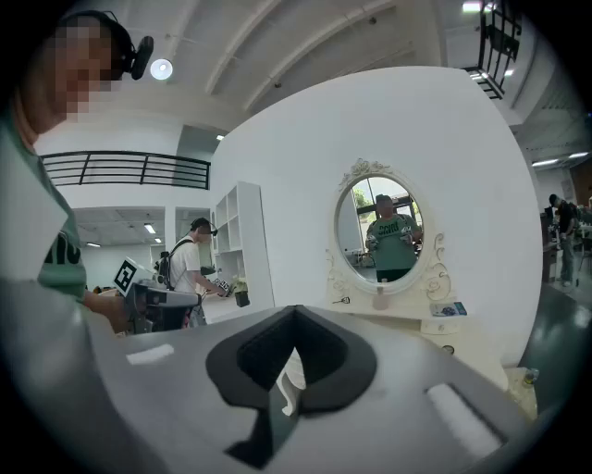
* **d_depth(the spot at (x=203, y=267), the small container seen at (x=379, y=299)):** 146.6 cm
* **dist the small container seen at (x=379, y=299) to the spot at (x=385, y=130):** 88.2 cm
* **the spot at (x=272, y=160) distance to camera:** 127.9 cm
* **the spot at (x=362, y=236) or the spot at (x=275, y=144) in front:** the spot at (x=362, y=236)
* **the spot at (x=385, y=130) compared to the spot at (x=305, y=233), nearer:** the spot at (x=385, y=130)
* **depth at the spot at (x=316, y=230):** 94.9 cm
